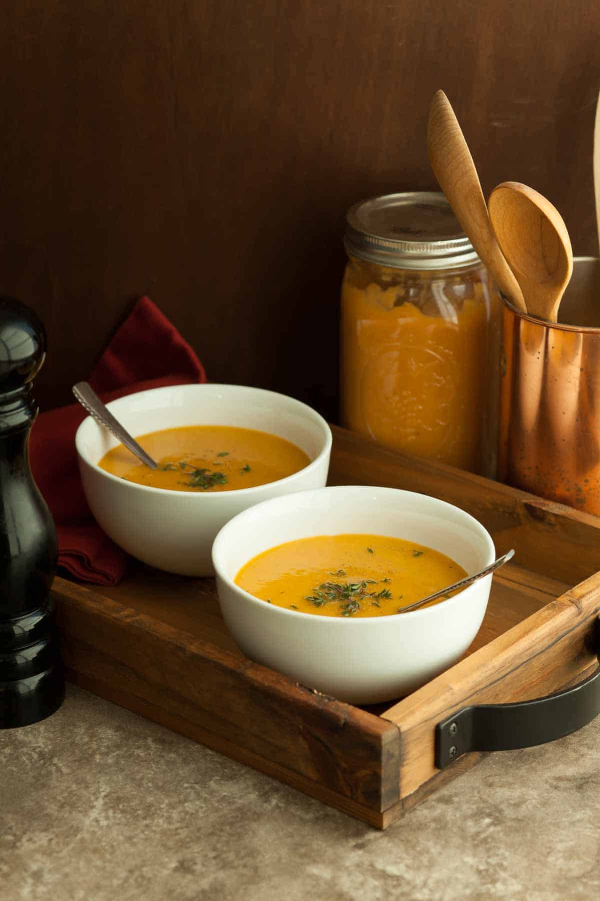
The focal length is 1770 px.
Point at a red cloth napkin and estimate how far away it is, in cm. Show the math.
Position in the image: (57, 432)
Opposite edges: (59, 565), (154, 306)
Size in pixels = sqrt((154 - 59)^2 + (565 - 306)^2) = 276 px
Physical size ≈ 18.2 cm
Depth = focal length * physical size / size in pixels = 1770 * 18.2 / 276 = 116.7 cm
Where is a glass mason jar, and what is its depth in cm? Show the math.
Position in the image: (418, 333)
Opposite edges: (394, 194), (445, 462)
Size in pixels = sqrt((445 - 394)^2 + (462 - 194)^2) = 273 px
Physical size ≈ 18.2 cm
Depth = focal length * physical size / size in pixels = 1770 * 18.2 / 273 = 118.0 cm
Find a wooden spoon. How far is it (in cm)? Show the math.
Position in the image: (465, 192)
Opposite edges: (434, 94), (523, 311)
Size in pixels = sqrt((523 - 434)^2 + (311 - 94)^2) = 235 px
Physical size ≈ 14.5 cm
Depth = focal length * physical size / size in pixels = 1770 * 14.5 / 235 = 109.2 cm
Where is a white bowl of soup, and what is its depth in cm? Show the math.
Position in the image: (353, 588)
Opposite edges: (218, 583), (488, 594)
Size in pixels = sqrt((488 - 218)^2 + (594 - 583)^2) = 270 px
Physical size ≈ 15.0 cm
Depth = focal length * physical size / size in pixels = 1770 * 15.0 / 270 = 98.3 cm
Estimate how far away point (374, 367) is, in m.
1.187
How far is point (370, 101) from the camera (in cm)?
122.5
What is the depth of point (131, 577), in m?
1.088
